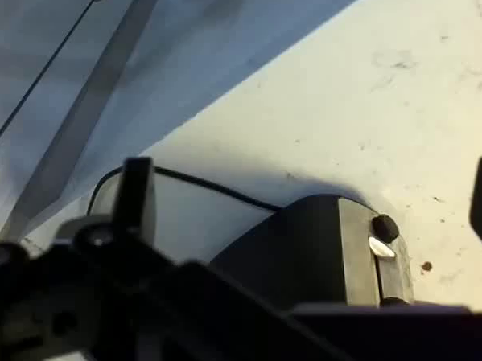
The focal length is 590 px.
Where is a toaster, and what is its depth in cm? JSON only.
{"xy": [301, 255], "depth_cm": 55.5}
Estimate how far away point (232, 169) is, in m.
0.624
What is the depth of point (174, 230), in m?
0.689
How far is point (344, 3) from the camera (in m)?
0.519
